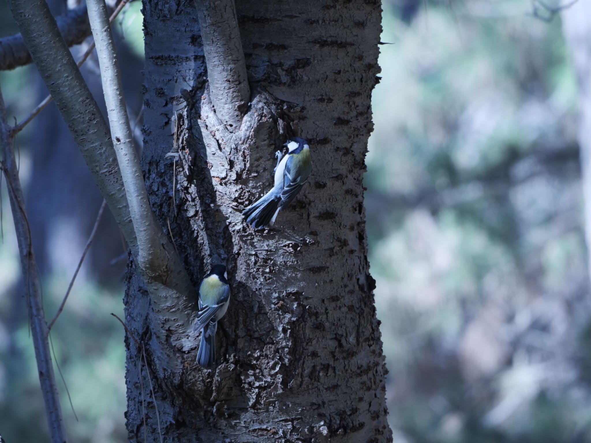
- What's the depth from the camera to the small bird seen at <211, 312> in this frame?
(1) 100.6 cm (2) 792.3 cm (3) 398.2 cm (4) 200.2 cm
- (1) 100.6 cm
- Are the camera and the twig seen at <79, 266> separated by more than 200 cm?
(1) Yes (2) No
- (2) No
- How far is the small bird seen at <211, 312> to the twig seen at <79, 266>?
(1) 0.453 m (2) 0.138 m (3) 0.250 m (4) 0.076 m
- (3) 0.250 m
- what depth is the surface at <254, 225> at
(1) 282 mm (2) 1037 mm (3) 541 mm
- (2) 1037 mm
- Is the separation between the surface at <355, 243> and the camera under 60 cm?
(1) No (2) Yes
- (1) No
